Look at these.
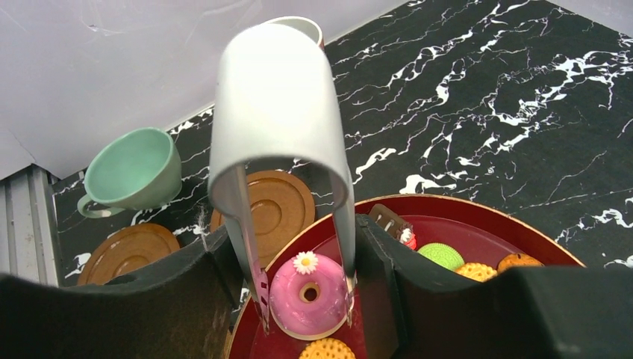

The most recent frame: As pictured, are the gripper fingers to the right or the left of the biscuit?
Left.
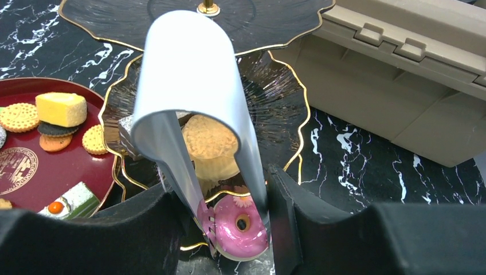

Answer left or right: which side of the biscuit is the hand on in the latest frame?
Right.
